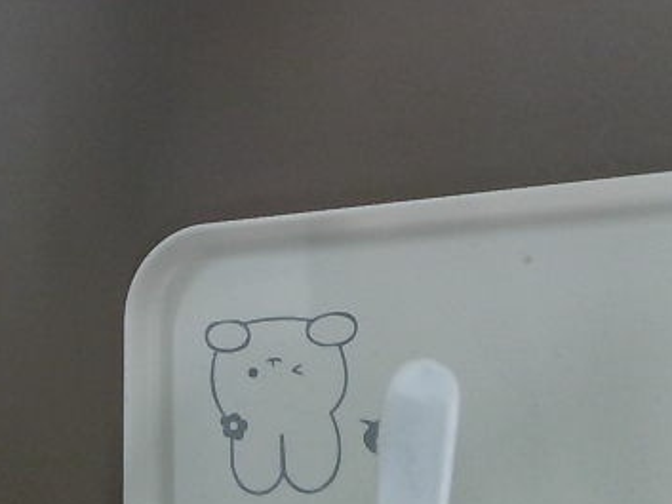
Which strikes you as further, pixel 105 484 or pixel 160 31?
pixel 160 31

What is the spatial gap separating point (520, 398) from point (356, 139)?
110 millimetres

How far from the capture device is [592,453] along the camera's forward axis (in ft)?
0.963

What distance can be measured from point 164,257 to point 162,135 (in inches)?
2.13

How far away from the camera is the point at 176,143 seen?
0.356 m

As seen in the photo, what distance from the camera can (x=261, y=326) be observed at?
33.2 centimetres

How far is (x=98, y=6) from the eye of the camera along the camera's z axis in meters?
0.378

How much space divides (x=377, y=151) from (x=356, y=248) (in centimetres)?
3.8

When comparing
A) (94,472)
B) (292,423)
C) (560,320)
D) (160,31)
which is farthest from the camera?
(160,31)

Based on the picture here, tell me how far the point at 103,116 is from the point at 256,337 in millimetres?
119

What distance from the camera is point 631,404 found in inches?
11.52

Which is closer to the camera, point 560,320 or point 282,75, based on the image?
point 560,320

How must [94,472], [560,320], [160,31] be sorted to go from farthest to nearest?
[160,31] > [94,472] > [560,320]

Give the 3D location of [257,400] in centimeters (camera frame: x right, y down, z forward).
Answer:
(-2.9, 5.5, 32.8)

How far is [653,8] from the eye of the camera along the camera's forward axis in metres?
0.309

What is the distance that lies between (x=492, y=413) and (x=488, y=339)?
0.024 meters

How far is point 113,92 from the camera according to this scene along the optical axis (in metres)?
0.369

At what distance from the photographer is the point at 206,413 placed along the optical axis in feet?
1.094

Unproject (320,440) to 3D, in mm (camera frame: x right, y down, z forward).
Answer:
(-6, 67, 320)

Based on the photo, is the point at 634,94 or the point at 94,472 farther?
the point at 94,472

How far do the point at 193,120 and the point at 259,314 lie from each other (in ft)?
0.282

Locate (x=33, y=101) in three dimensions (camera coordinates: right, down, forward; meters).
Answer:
(-0.135, -0.067, 0.381)

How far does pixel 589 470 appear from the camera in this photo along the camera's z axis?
0.963ft
